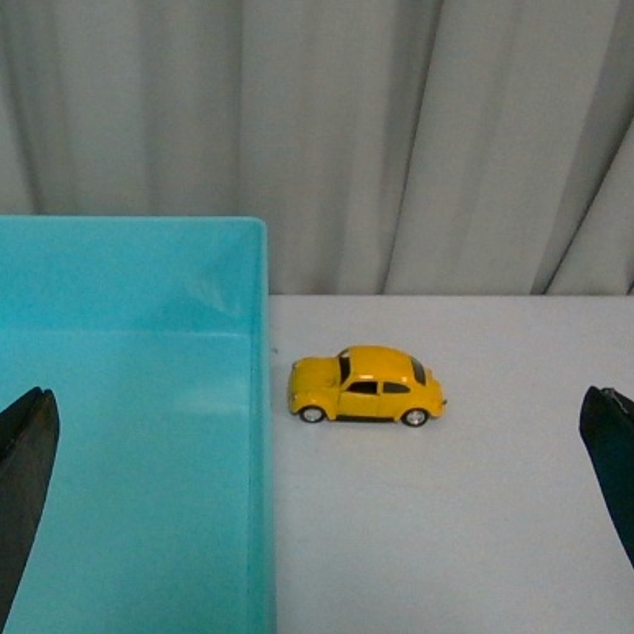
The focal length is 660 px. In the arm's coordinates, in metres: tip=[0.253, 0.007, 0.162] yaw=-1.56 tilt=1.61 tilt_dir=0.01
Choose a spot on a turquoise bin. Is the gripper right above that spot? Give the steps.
Turquoise bin: pixel (112, 569)
Spot straight below the gripper: below the image
Gap right in the image ≈ -0.076 m
Gap up in the image ≈ 0.149 m
Image right, in the arm's axes = (cos(yaw), sin(yaw)) = (cos(-1.56), sin(-1.56)) = (0.011, -1.000)
Image up, in the arm's axes = (-sin(yaw), cos(yaw)) = (1.000, 0.011)
Move = gap right * image right + gap up * image up = -0.076 * (0.011, -1.000) + 0.149 * (1.000, 0.011) = (0.148, 0.078) m
Goal = tip + move = (0.253, 0.007) + (0.148, 0.078) = (0.401, 0.085) m
Length of the move = sqrt(0.148^2 + 0.078^2) = 0.167 m
Lined up (within 0.02 m)? 0.167 >= 0.02, so no
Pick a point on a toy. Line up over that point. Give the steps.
Toy: pixel (371, 384)
Spot straight below the gripper: below the image
Gap right in the image ≈ 0.076 m
Gap up in the image ≈ 0.260 m
Image right, in the arm's axes = (cos(yaw), sin(yaw)) = (cos(-1.56), sin(-1.56)) = (0.011, -1.000)
Image up, in the arm's axes = (-sin(yaw), cos(yaw)) = (1.000, 0.011)
Move = gap right * image right + gap up * image up = 0.076 * (0.011, -1.000) + 0.260 * (1.000, 0.011) = (0.261, -0.073) m
Goal = tip + move = (0.253, 0.007) + (0.261, -0.073) = (0.514, -0.066) m
Length of the move = sqrt(0.261^2 + (-0.073)^2) = 0.271 m
Lined up already (within 0.02 m)? 0.271 >= 0.02, so no
